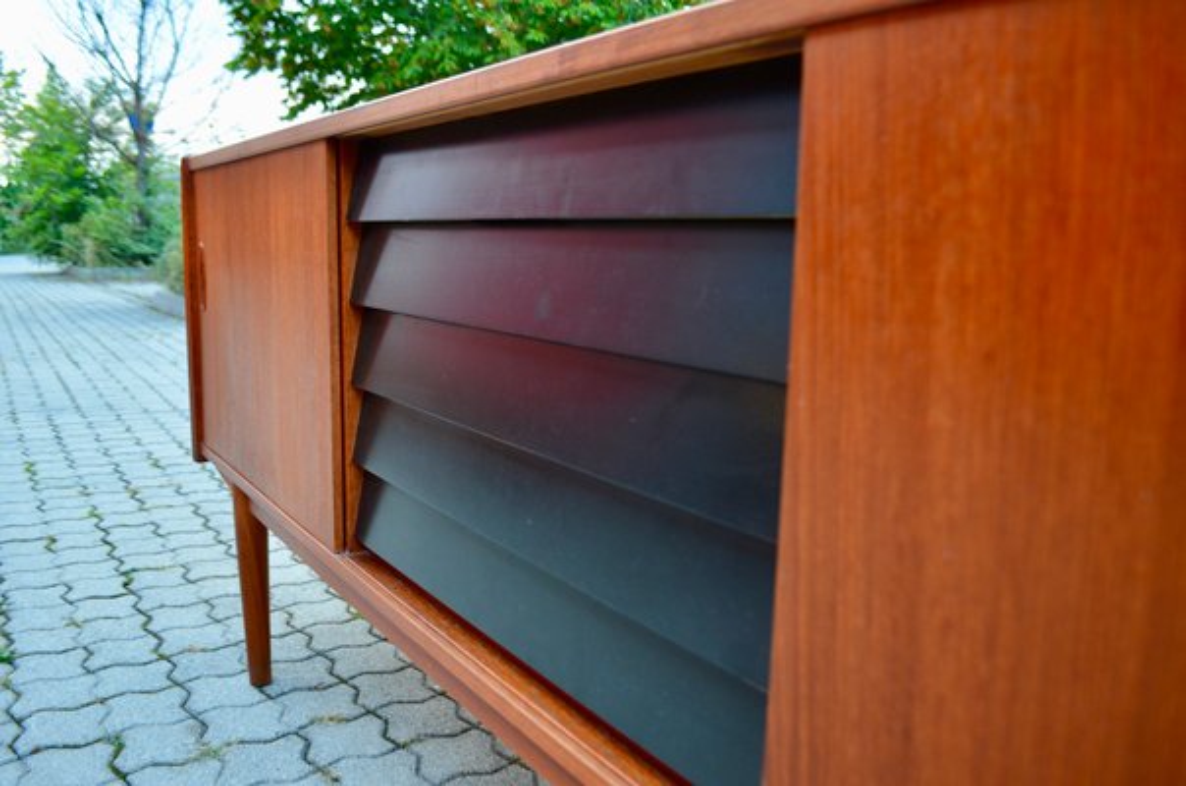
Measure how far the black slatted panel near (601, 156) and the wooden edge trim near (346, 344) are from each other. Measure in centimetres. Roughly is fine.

49 cm

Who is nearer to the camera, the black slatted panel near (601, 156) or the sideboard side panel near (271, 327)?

The black slatted panel

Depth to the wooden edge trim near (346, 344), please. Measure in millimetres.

1722 mm

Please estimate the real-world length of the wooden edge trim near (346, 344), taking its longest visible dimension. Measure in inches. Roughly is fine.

18 in

